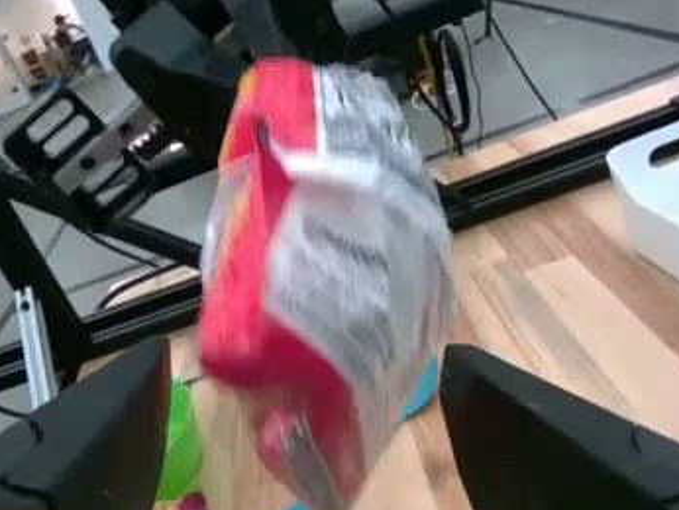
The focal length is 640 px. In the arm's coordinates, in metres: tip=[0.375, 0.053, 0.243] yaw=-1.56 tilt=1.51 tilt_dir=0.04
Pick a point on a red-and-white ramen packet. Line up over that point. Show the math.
Red-and-white ramen packet: pixel (330, 305)
Where the gripper would land: (315, 379)
Offset right in the image ≈ 0.006 m
Offset up in the image ≈ 0.011 m
Image right, in the arm's axes = (cos(yaw), sin(yaw)) = (cos(-1.56), sin(-1.56)) = (0.011, -1.000)
Image up, in the arm's axes = (-sin(yaw), cos(yaw)) = (1.000, 0.011)
Move = offset right × image right + offset up × image up = 0.006 × (0.011, -1.000) + 0.011 × (1.000, 0.011) = (0.011, -0.006) m
New position = tip + move = (0.375, 0.053) + (0.011, -0.006) = (0.386, 0.047) m
Distance to move = √(0.011² + (-0.006)²) = 0.013 m
Lined up before moving (within 0.02 m)? 0.013 < 0.02, so yes
